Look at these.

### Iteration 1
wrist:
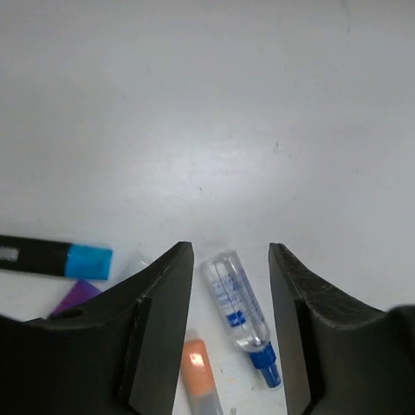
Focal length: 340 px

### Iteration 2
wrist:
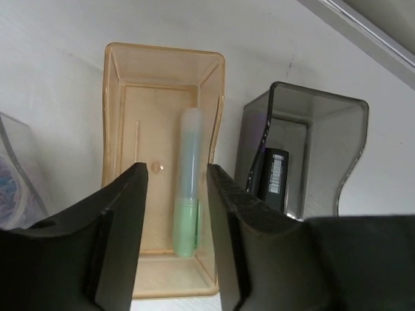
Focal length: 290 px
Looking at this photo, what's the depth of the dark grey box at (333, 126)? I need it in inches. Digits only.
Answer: 9.5
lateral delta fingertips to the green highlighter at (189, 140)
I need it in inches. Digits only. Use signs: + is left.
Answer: -0.3
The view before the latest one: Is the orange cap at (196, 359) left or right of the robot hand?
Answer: left
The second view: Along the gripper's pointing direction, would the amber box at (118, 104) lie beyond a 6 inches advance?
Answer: nope
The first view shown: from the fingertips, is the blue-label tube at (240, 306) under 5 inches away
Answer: nope
